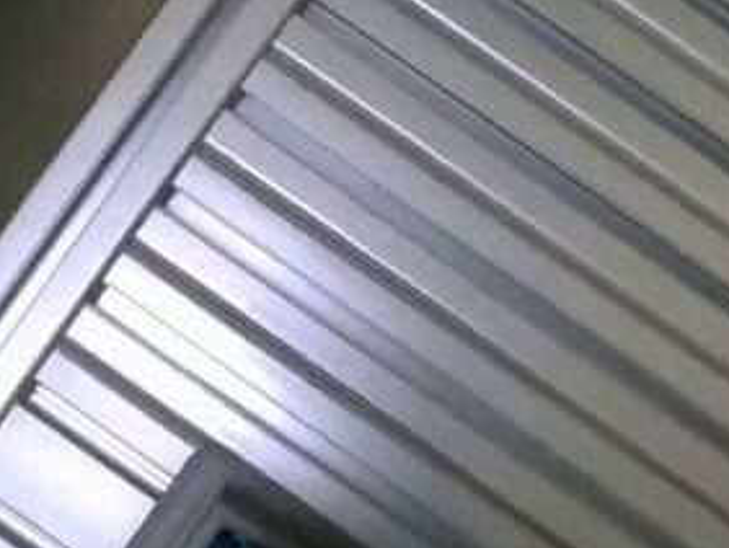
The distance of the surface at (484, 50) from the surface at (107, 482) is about 19.2 centimeters.
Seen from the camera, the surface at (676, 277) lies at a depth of 35.1 centimeters.
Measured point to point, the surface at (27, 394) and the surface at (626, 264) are 20.5 centimeters apart.
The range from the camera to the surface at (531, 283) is 34.6 centimeters.
